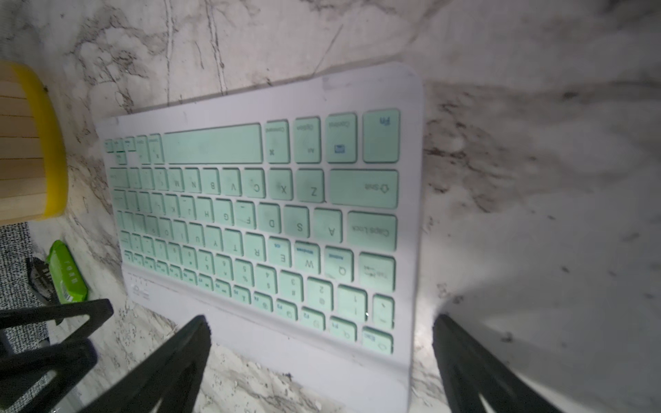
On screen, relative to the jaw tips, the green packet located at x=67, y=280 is higher.
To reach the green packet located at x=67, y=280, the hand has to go left.
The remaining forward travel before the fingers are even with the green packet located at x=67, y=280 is 13 cm.
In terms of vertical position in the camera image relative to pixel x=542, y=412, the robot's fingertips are further up.
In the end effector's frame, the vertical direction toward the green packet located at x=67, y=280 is down.
